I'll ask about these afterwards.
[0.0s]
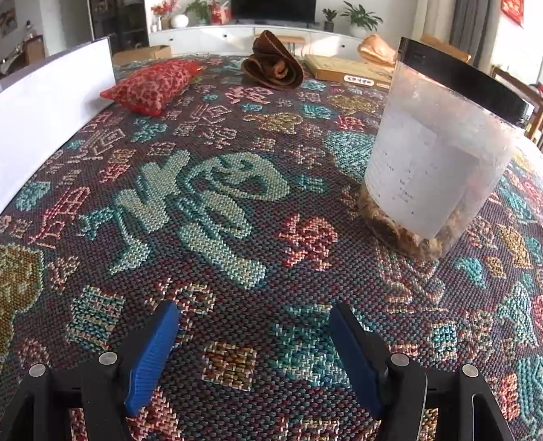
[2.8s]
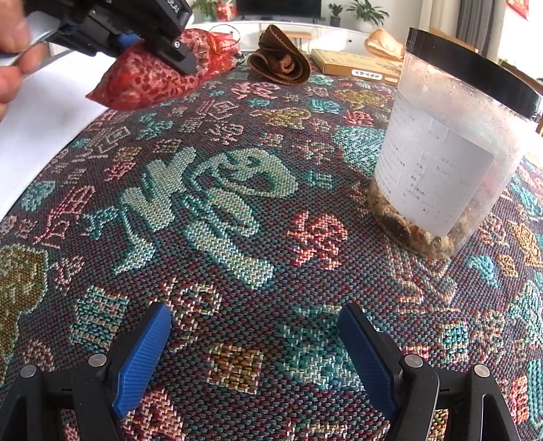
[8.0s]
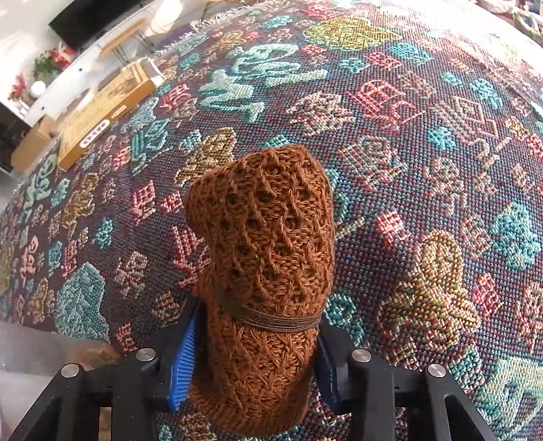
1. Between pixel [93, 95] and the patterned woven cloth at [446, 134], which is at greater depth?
Pixel [93, 95]
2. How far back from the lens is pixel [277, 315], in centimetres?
8.2 cm
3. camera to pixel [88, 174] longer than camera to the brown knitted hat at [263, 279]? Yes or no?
Yes
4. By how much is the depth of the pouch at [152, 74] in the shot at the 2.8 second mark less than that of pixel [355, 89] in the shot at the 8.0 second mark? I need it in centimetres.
4.3 cm
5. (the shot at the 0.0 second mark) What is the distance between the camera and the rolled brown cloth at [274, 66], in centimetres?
30.5 cm
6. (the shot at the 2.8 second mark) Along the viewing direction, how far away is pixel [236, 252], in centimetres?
14.2 cm
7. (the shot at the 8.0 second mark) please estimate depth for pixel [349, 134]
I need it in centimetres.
17.2 cm
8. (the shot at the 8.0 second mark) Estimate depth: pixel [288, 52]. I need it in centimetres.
24.0 cm
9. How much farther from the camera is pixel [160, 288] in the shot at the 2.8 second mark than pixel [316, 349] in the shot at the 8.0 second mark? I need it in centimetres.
3.6 cm
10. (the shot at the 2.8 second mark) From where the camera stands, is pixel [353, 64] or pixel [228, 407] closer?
Pixel [228, 407]
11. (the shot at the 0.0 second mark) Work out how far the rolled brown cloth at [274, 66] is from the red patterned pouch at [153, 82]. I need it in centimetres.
15.5 cm
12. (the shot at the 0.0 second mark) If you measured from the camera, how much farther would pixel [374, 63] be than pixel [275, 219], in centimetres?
140.6 cm
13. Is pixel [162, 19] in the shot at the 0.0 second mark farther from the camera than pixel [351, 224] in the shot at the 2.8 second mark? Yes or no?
Yes
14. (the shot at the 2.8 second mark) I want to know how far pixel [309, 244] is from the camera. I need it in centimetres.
14.7 cm
